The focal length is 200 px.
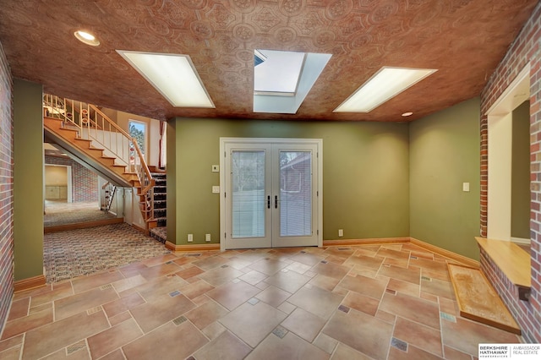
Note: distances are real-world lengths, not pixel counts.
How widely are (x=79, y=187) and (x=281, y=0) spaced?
12915 millimetres

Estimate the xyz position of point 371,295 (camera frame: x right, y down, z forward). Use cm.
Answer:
(113, 129, 226)

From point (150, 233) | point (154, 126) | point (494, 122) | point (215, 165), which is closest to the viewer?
point (494, 122)

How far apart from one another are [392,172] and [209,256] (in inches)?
148

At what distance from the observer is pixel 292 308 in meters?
2.05

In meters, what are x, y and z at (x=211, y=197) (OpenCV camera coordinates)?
(-1.08, 0.32, 3.71)

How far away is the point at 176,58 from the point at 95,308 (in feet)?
8.69

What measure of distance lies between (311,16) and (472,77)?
2147 mm

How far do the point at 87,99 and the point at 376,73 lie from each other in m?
3.64

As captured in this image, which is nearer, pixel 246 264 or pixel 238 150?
pixel 246 264

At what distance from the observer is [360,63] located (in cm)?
194

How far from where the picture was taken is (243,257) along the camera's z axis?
11.0ft

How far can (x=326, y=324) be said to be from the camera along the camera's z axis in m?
1.82

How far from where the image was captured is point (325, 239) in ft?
12.8

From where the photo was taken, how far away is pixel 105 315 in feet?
6.35

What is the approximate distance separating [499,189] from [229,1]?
3.52 m

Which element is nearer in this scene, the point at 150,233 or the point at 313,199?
the point at 313,199

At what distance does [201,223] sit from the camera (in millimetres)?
3682

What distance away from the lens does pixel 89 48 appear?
1718mm

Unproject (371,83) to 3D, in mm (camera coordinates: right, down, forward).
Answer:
(1272, -1219, 2543)

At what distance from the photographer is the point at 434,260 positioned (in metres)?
3.14

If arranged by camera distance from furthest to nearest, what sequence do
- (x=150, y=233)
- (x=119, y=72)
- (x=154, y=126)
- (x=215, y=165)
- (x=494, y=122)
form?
(x=154, y=126), (x=150, y=233), (x=215, y=165), (x=494, y=122), (x=119, y=72)
